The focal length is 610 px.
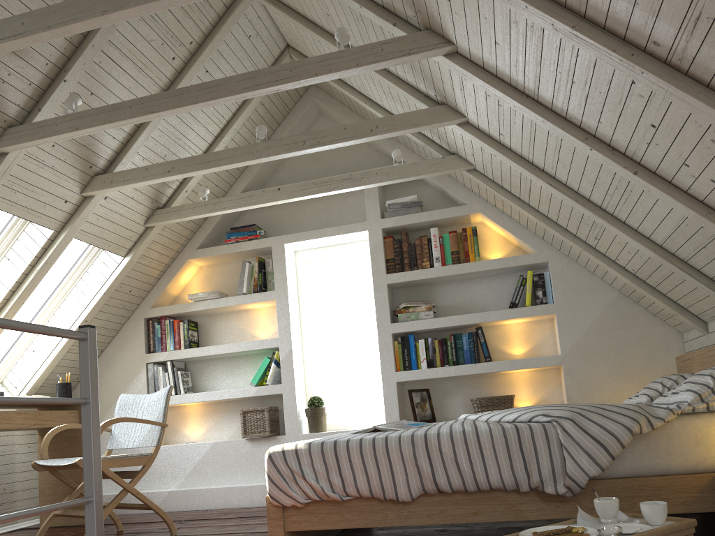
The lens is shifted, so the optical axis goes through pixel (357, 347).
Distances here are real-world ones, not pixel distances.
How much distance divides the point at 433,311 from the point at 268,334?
1.23 metres

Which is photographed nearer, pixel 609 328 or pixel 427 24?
pixel 427 24

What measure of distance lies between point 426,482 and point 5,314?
8.96 ft

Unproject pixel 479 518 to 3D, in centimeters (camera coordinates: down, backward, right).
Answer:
(57, -206, 41)

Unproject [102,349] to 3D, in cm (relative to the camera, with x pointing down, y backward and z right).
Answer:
(1, -453, -188)

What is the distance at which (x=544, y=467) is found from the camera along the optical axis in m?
1.94

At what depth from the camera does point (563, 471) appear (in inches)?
76.1

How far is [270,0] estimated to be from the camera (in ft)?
10.7

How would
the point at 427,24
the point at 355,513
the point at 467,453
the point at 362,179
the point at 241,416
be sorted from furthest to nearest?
1. the point at 241,416
2. the point at 362,179
3. the point at 427,24
4. the point at 355,513
5. the point at 467,453

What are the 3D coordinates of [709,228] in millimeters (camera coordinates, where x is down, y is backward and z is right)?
(-413, -2126, 1220)

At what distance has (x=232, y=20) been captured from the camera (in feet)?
10.9

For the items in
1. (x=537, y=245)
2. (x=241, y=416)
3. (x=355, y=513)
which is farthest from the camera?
(x=241, y=416)

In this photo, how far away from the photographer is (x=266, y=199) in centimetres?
376

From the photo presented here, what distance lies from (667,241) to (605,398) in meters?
1.35

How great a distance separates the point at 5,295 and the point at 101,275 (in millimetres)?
694

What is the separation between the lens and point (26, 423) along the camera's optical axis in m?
3.55

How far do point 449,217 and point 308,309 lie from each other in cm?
121

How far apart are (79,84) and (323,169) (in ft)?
6.22

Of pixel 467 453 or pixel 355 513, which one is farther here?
pixel 355 513

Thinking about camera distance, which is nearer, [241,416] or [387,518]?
[387,518]

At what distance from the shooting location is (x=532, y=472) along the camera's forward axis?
1.96 m

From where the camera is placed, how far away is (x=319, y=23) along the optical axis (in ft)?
10.2

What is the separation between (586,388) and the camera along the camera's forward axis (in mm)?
3716
